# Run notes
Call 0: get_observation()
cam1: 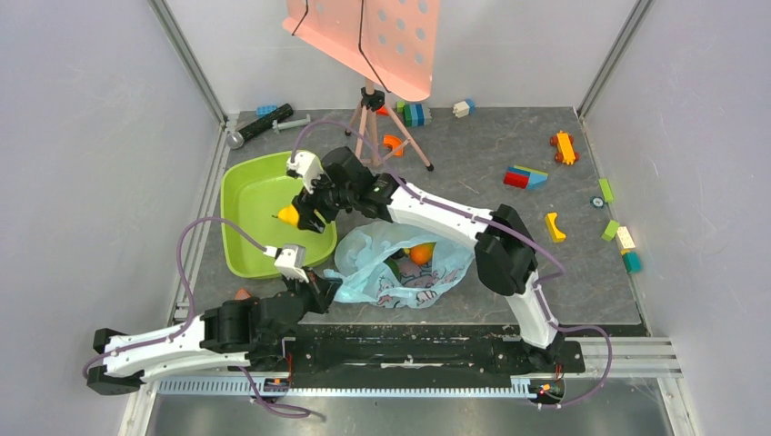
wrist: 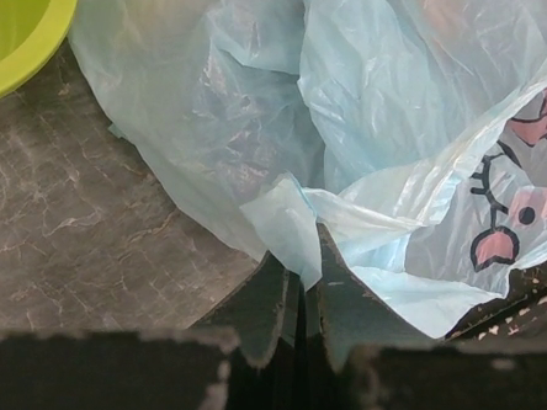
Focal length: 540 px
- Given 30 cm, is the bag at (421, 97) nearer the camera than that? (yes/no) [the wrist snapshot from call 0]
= Yes
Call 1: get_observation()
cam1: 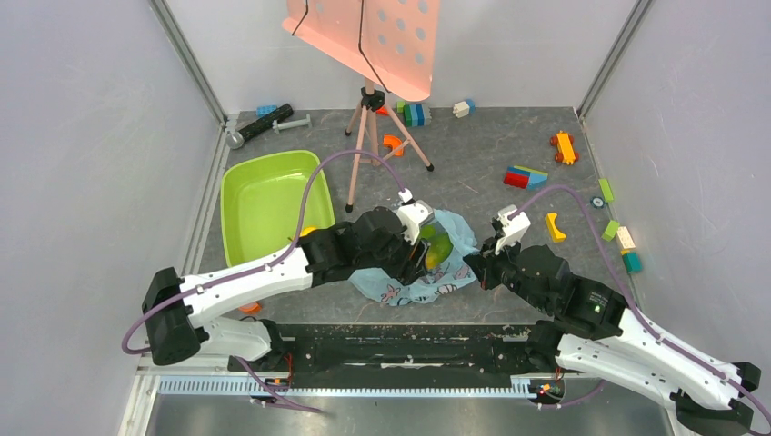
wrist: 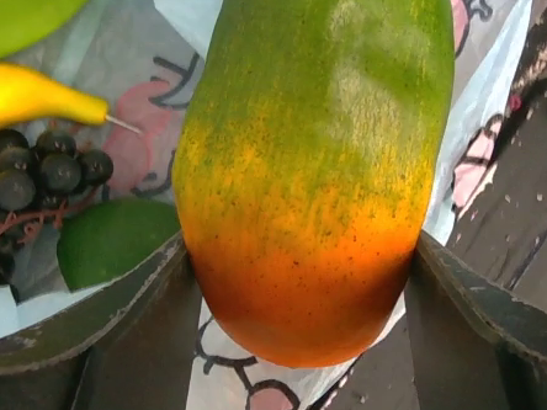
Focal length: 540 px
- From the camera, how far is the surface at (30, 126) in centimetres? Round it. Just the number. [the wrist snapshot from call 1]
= 29
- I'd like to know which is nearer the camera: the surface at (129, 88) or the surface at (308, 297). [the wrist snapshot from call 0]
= surface at (308, 297)
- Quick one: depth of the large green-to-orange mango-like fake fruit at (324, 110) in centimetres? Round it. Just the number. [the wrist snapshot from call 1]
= 11
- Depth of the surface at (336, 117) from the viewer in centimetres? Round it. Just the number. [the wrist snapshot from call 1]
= 11
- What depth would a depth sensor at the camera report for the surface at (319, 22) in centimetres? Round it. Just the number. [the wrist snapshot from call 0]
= 18
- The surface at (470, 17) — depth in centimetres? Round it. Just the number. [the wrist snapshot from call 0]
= 18
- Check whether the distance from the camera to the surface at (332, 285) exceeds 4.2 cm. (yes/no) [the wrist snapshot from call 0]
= Yes
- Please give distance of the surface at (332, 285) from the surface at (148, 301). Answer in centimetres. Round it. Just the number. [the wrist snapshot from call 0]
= 18
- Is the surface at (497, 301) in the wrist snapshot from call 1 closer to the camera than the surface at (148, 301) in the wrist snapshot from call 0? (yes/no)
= Yes
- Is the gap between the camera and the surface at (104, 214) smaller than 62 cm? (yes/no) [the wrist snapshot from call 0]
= Yes
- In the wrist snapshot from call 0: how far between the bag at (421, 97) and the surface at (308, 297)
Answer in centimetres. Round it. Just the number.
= 11
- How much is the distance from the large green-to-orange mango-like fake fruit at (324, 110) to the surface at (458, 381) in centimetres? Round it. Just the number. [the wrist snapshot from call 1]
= 6
